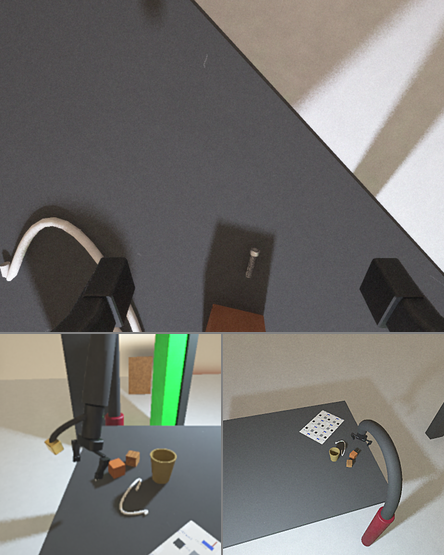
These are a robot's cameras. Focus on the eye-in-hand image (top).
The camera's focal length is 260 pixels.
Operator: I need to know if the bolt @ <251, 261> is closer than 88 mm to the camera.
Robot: no
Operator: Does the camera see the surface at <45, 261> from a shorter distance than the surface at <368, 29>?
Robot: yes
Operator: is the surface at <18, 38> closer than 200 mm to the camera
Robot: yes
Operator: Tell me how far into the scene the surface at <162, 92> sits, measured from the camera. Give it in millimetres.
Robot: 147
